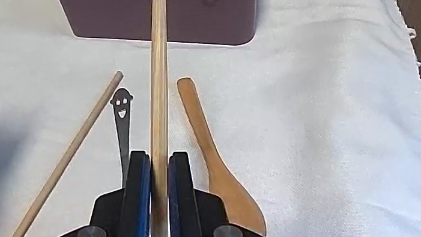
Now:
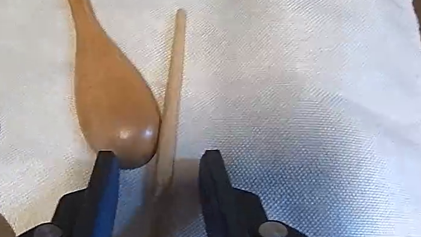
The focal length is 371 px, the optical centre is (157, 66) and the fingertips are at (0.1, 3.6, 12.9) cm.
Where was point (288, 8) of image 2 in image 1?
[346, 151]
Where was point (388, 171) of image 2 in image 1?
out of view
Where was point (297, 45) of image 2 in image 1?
[351, 175]
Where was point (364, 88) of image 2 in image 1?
[392, 199]
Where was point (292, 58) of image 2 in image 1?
[347, 183]
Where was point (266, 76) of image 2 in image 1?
[330, 194]
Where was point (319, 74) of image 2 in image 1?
[363, 192]
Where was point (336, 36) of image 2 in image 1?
[375, 167]
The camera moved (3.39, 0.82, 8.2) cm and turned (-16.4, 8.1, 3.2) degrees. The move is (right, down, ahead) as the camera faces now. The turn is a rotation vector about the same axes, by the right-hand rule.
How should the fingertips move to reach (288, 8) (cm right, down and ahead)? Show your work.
Same point in image 1: (346, 151)
Lens distortion: too large to triangulate
Estimated depth: about 14.6 cm
Right of the camera: about 5.4 cm
Down from the camera: about -2.4 cm
From the fingertips = (right, down, depth) - fingertips = (5.4, -2.4, 14.6) - (0.1, 3.6, 12.9) = (5.3, -6.0, 1.7) cm
Between the fingers? no
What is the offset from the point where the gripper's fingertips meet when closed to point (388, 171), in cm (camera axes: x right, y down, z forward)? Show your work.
Same point in image 1: out of view, so can't triangulate
Estimated depth: about 11.0 cm
Right of the camera: about 8.3 cm
Down from the camera: about 3.8 cm
From the fingertips = (right, down, depth) - fingertips = (8.3, 3.8, 11.0) - (0.1, 3.6, 12.9) = (8.2, 0.2, -1.9) cm
Between the fingers? no
